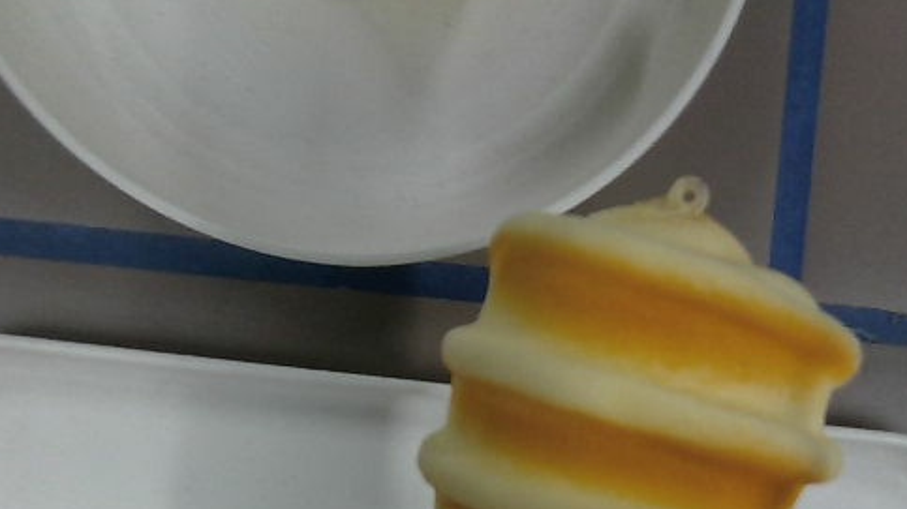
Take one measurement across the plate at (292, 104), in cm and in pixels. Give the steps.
Real span: about 15.5 cm
Edge pixels: (23, 99), (688, 99)
Span in the image = 688 - 23 = 665 px
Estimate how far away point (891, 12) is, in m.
0.240
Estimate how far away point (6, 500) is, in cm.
23.5
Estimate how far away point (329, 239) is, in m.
0.215
